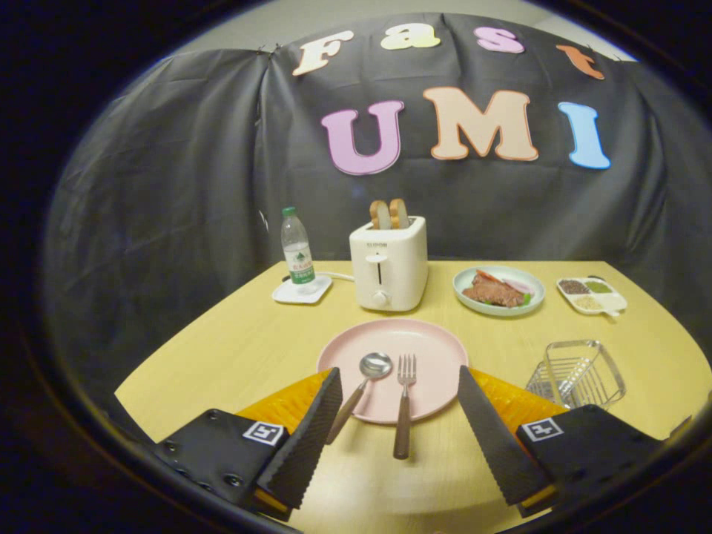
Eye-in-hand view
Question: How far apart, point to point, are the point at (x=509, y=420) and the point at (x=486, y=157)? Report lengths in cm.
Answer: 77.7

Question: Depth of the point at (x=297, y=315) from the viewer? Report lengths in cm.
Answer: 50.3

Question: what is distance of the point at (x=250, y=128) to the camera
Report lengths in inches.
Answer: 31.1

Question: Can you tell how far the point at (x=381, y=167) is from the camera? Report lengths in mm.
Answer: 731

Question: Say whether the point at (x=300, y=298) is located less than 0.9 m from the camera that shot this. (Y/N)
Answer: Y.

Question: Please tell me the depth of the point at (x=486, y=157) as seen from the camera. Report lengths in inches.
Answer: 23.5

